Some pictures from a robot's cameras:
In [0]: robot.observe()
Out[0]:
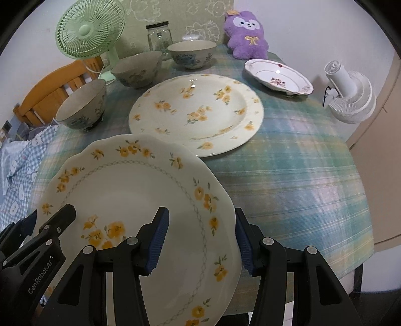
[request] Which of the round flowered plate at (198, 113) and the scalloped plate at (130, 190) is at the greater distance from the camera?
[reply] the round flowered plate
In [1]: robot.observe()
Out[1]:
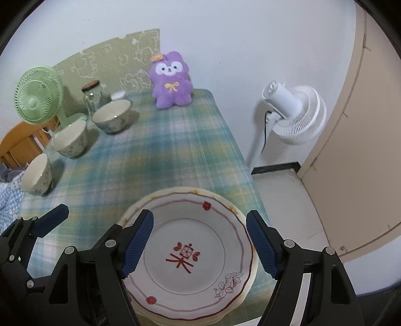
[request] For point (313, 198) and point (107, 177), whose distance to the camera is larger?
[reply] point (313, 198)
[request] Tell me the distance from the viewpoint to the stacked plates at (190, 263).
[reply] roughly 7.3 inches
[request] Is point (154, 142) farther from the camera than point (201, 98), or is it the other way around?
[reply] point (201, 98)
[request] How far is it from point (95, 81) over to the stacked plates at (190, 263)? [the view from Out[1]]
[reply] roughly 23.1 inches
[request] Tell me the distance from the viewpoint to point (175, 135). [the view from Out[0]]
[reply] roughly 8.3 inches
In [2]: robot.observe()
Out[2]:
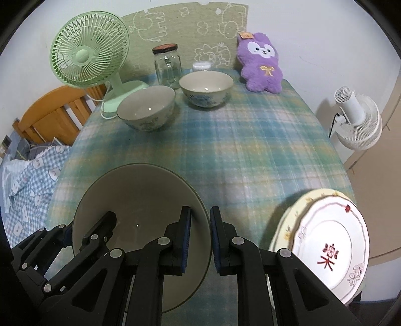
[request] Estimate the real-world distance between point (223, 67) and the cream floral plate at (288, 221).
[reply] roughly 21.1 inches
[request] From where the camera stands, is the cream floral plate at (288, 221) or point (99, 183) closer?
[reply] point (99, 183)
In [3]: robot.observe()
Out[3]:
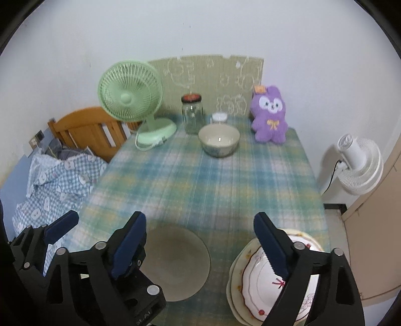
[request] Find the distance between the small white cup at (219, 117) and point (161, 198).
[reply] roughly 13.1 inches
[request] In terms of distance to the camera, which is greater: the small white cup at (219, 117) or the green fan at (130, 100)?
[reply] the small white cup
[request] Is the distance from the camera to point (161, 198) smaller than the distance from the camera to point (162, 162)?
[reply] yep
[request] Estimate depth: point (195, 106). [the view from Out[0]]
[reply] roughly 9.8 inches
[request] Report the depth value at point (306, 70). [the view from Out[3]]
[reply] roughly 15.3 inches
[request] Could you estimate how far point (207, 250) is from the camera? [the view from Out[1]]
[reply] roughly 7.7 inches
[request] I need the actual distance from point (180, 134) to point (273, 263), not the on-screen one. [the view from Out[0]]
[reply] roughly 7.7 inches
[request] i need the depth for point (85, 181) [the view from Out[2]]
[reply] roughly 10.4 inches
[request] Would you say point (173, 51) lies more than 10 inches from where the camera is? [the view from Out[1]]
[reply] yep
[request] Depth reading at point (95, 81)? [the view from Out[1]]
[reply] roughly 14.7 inches
